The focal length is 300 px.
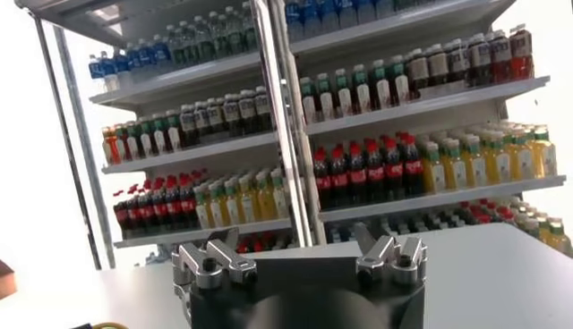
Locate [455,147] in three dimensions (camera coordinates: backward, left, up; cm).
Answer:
(-108.3, -60.7, 7.4)

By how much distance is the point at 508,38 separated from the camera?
3.419 feet

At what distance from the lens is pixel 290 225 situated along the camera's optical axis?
1.222 m

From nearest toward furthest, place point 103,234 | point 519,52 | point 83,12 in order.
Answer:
point 519,52 < point 83,12 < point 103,234

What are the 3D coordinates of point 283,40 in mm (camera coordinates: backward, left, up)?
(-1143, 24, 492)

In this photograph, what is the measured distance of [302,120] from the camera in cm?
118.6

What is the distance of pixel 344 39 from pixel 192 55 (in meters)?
0.671

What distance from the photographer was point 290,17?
110.9 cm

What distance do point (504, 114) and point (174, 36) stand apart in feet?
5.050

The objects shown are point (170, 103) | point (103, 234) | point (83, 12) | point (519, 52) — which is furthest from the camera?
point (103, 234)

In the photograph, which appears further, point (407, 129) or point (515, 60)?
point (407, 129)

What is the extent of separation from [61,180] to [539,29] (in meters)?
2.882

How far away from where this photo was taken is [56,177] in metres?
2.159

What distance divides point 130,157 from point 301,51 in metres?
0.939

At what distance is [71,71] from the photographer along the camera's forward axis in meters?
1.834

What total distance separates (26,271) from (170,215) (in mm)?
1926

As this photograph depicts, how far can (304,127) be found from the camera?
1172 millimetres

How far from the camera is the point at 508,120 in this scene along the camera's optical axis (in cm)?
131.8

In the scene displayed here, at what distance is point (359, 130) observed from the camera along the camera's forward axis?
143.7 cm

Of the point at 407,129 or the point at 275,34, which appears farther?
the point at 407,129

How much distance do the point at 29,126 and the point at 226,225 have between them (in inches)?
75.39

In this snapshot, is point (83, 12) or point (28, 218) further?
point (28, 218)

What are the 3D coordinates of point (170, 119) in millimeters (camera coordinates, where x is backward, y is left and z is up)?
(-1337, 538, 220)
